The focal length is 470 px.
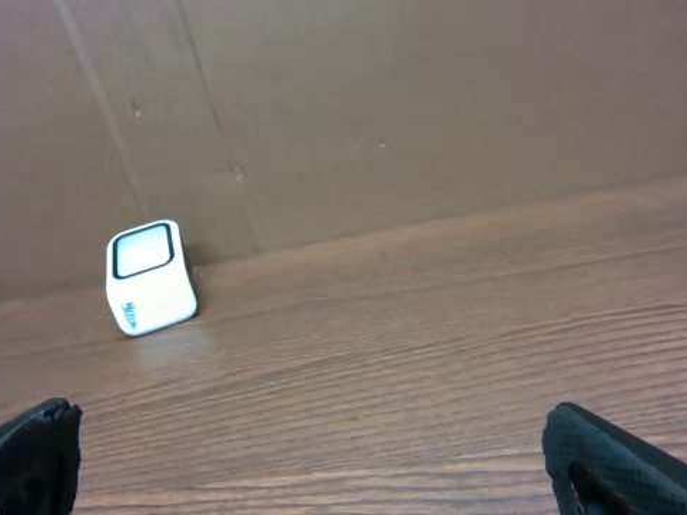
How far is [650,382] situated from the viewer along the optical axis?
0.32 m

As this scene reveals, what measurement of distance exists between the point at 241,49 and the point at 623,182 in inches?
19.62

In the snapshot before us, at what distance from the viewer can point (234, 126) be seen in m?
0.58

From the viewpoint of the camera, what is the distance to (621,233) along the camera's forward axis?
0.49 m

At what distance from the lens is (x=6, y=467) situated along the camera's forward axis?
0.07 metres

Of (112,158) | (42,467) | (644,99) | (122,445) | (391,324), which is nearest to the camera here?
(42,467)

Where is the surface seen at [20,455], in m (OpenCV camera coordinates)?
(-0.054, 0.033, 0.074)

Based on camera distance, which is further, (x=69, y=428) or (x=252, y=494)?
(x=252, y=494)

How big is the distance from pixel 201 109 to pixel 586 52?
45.4cm

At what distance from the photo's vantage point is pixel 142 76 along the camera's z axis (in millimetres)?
553

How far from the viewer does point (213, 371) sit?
0.43 m

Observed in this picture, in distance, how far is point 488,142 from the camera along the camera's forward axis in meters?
0.58

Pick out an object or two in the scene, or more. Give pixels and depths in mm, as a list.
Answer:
- brown cardboard backdrop (442, 100): 557 mm

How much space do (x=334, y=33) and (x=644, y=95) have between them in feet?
1.20

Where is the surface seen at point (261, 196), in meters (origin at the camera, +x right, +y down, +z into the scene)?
(-0.111, -0.082, 0.619)

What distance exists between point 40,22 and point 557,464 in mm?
672

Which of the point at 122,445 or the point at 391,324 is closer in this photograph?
the point at 122,445

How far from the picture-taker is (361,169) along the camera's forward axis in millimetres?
598
